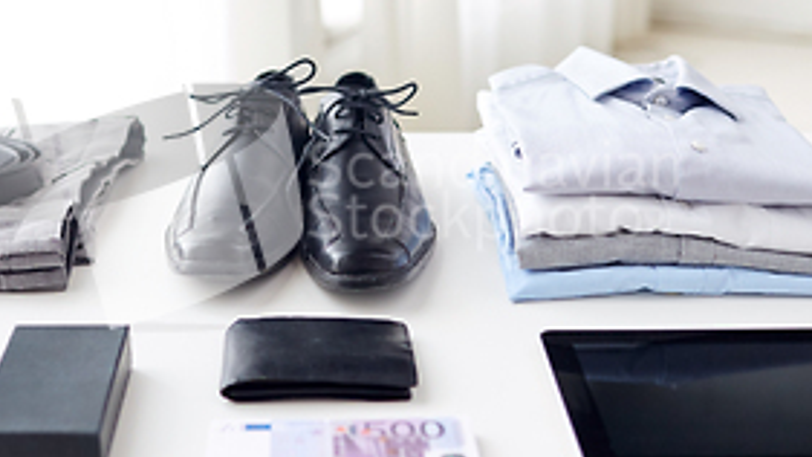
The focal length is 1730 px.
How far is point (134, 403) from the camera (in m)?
1.11
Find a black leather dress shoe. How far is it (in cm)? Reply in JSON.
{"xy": [362, 192], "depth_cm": 124.6}
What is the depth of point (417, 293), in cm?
123.6
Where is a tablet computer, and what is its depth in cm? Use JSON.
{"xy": [755, 406], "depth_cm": 107.3}
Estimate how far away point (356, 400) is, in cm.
110.1
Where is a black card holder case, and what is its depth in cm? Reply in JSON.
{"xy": [316, 360], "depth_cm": 111.1}
